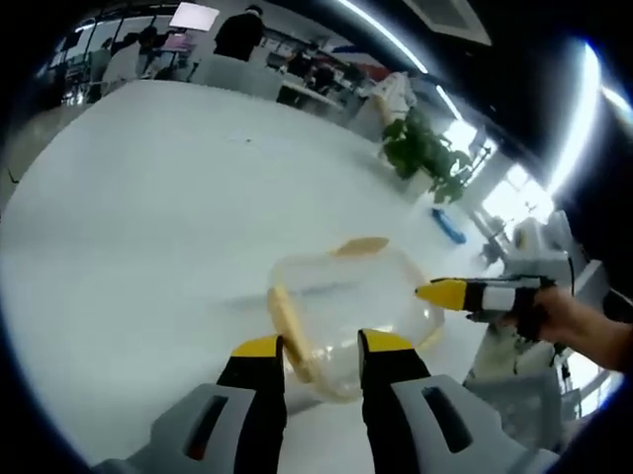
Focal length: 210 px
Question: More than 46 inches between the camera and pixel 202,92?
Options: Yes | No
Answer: No

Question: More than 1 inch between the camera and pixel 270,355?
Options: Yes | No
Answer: Yes

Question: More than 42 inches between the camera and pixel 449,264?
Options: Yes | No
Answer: No

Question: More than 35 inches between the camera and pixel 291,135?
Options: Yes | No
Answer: No

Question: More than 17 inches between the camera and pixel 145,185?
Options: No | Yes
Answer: No

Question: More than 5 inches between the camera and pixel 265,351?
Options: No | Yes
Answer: No

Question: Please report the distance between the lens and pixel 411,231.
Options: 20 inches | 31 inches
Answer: 20 inches

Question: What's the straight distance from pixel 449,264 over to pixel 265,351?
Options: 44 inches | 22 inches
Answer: 22 inches

